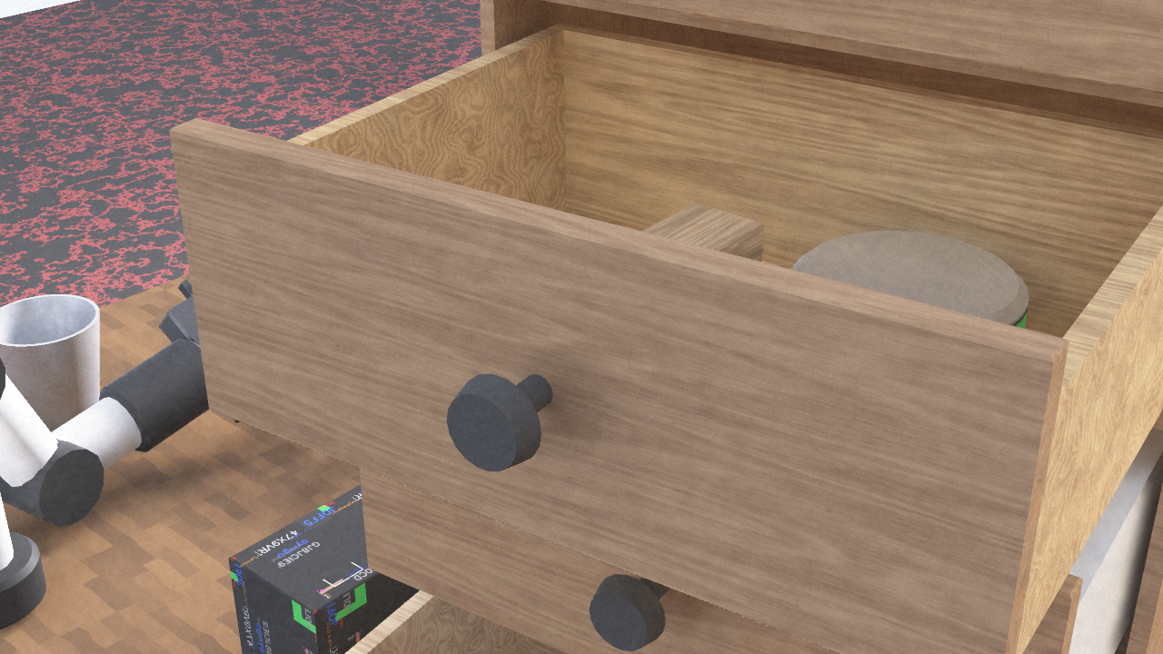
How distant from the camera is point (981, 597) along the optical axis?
367mm

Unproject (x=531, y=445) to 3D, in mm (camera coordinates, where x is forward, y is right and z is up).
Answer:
(402, -14, -33)

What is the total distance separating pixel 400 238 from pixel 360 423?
0.245 feet

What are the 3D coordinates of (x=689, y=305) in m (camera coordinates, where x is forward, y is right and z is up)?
(0.382, 0.028, 0.006)

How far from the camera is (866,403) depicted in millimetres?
363

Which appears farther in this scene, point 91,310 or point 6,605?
point 91,310

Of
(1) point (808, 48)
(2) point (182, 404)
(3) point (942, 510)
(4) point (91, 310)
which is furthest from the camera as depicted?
(4) point (91, 310)

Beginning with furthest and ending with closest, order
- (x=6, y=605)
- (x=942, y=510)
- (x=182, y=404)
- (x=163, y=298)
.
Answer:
(x=163, y=298) → (x=182, y=404) → (x=6, y=605) → (x=942, y=510)

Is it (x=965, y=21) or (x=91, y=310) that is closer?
(x=965, y=21)

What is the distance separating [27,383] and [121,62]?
157.02 inches

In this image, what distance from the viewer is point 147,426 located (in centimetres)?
107.3

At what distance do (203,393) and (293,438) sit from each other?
63.8cm

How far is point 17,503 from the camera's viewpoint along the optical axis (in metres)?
1.03

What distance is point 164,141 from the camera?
13.806 feet

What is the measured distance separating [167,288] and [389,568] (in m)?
0.87

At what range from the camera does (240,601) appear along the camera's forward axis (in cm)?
72.8

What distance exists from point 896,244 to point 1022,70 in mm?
85

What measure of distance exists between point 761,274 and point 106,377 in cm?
99.8

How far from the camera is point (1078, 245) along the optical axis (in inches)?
21.34

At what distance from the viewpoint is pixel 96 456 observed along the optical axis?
1046 millimetres

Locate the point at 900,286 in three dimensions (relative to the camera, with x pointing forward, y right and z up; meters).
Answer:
(0.519, 0.113, 0.014)

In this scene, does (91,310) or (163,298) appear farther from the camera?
(163,298)

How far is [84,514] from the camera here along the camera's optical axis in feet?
3.44
